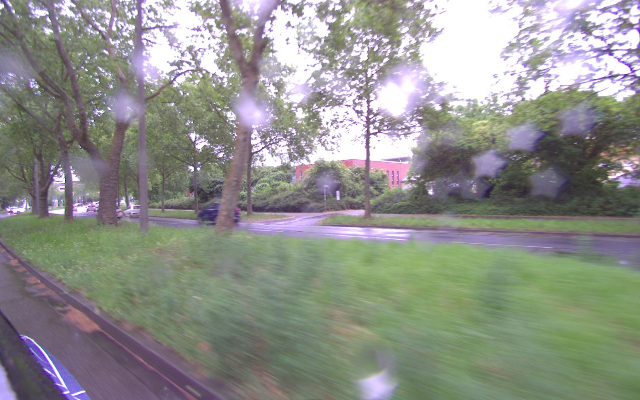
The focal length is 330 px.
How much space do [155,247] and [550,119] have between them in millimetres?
20256

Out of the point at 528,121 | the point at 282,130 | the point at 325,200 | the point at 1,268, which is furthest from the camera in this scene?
the point at 325,200

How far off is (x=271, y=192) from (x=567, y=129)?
95.0 ft

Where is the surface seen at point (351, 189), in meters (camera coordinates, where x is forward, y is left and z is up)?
(38.28, -4.24, 1.00)

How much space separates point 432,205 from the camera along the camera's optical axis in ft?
79.5

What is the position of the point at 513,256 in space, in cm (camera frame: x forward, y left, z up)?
(526, -313, -88)

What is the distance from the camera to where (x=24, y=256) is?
857 cm

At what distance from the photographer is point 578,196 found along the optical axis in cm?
1880

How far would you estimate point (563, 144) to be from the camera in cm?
1812

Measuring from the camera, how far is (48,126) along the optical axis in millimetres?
23364

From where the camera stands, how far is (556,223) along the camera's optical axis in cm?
1433

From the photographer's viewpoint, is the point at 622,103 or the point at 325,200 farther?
the point at 325,200

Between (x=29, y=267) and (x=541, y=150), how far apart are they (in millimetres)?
22505

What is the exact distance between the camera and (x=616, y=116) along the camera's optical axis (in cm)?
1766

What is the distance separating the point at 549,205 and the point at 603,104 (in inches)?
229

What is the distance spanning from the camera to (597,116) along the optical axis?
1785 centimetres

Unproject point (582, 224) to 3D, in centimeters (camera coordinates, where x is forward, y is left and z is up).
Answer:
(1368, -1100, -102)

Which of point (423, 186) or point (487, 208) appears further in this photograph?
point (423, 186)

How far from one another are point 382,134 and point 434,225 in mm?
10610

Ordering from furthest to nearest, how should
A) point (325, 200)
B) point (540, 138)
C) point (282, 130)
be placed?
point (325, 200) > point (282, 130) > point (540, 138)

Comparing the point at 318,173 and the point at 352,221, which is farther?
the point at 318,173

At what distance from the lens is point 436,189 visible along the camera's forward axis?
104ft

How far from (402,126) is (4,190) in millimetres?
97948
